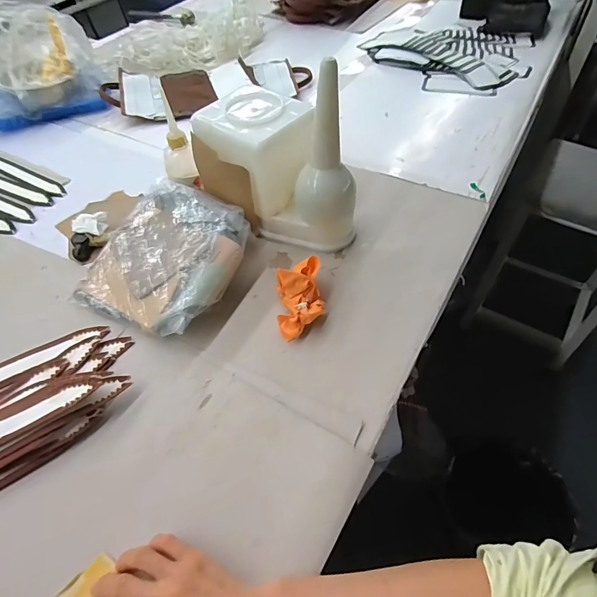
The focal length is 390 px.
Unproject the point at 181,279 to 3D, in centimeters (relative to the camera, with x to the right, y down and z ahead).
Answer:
(-15.3, -2.5, 50.8)

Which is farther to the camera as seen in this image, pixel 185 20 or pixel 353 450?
pixel 185 20

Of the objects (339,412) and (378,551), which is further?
(378,551)

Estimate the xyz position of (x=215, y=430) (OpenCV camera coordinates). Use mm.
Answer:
(-91, 145, 429)

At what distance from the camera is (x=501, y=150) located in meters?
0.746

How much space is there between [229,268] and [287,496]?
0.288 metres

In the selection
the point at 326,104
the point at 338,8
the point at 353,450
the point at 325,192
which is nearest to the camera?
the point at 353,450

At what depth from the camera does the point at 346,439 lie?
0.408 m

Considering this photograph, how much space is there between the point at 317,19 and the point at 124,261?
47.29 inches

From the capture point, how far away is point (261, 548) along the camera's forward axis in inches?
13.98

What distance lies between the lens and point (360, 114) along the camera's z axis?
2.877 ft

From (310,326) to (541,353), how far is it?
40.10 inches

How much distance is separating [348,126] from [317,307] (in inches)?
20.86

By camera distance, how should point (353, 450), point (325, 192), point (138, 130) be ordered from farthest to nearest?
point (138, 130) → point (325, 192) → point (353, 450)

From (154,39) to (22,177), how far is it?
2.106 feet

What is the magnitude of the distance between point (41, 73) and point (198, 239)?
0.707 meters

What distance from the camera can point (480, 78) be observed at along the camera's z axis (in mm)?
960

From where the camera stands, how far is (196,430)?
42.9 centimetres

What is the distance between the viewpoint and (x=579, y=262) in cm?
131.3

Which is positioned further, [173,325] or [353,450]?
[173,325]

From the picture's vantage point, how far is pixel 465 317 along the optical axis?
1.294m

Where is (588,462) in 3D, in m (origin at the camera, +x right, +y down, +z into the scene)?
(0.803, 0.455, 1.077)

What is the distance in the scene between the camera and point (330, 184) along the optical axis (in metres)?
0.539
